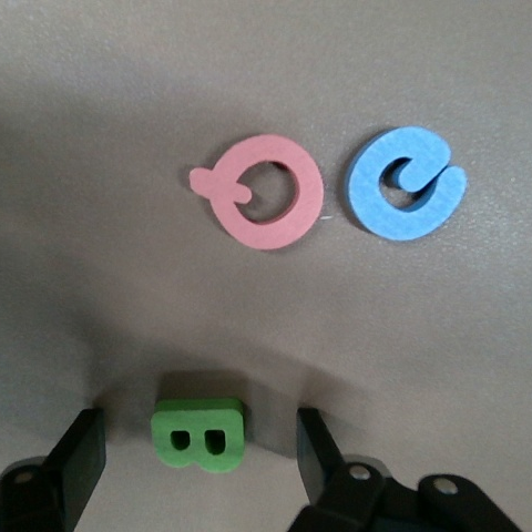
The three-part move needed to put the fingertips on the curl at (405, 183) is 0.061 metres to the right, 0.088 metres up and 0.033 metres back.
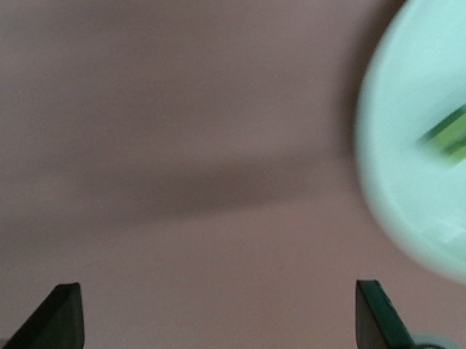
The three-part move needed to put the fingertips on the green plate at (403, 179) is 0.093 metres to the right, 0.019 metres up and 0.084 metres forward.
